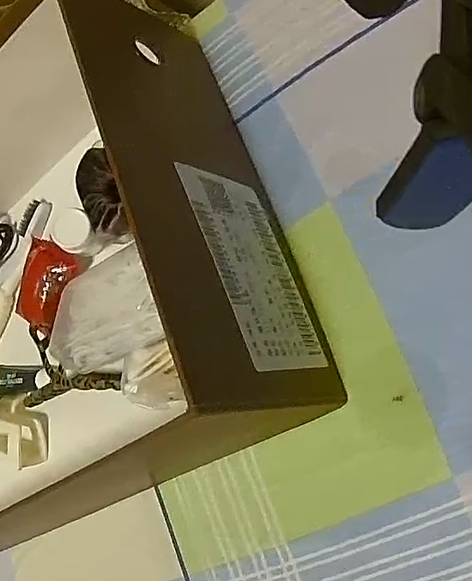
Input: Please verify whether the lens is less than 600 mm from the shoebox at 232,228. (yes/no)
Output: yes
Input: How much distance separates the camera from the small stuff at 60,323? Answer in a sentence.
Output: The small stuff at 60,323 has a depth from the camera of 381 mm.
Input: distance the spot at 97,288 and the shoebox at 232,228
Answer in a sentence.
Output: The real-world distance between the spot at 97,288 and the shoebox at 232,228 is approximately 117 mm.
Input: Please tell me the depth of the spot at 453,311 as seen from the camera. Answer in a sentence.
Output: Along the camera's viewing axis, the spot at 453,311 is 279 mm out.
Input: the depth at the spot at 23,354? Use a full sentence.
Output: The distance from the camera to the spot at 23,354 comes out to 456 mm.
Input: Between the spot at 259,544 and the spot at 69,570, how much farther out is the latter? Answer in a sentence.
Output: The additional distance from the camera to the spot at 69,570, beyond the spot at 259,544, is 84 mm.
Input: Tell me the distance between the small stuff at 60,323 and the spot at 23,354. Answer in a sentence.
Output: The straight-line distance between the small stuff at 60,323 and the spot at 23,354 is 94 mm.
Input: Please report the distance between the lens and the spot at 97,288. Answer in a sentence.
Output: In camera coordinates, the spot at 97,288 has a depth of 372 mm.
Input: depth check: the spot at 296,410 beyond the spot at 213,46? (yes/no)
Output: no
